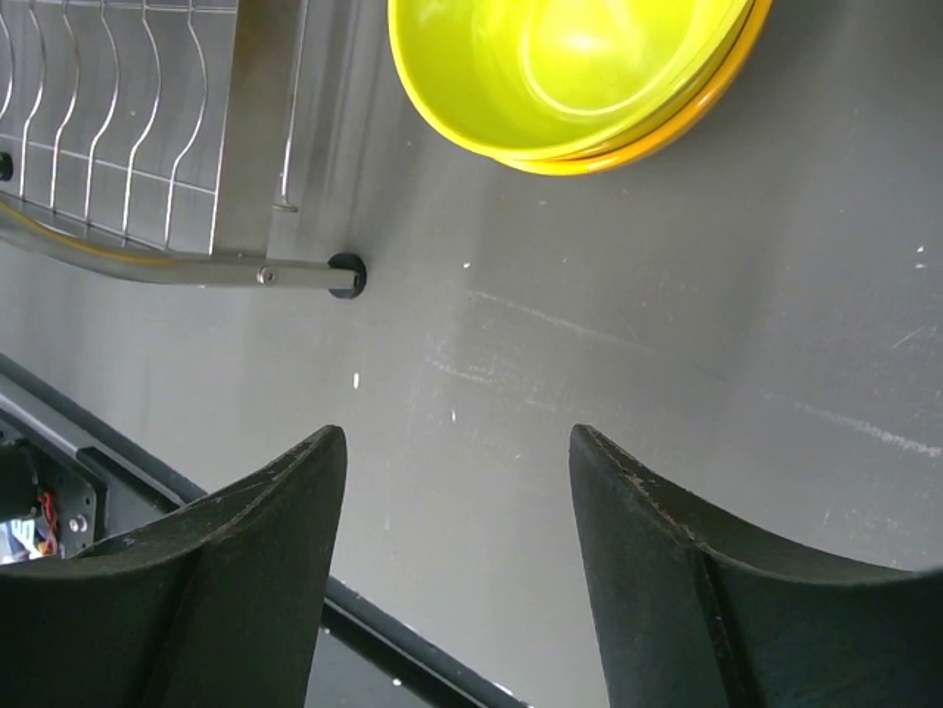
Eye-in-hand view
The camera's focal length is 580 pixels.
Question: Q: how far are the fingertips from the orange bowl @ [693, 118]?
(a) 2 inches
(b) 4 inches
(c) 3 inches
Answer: b

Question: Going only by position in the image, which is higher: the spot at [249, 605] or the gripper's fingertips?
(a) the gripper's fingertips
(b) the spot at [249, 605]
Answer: a

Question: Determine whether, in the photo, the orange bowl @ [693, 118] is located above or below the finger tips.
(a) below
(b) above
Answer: b

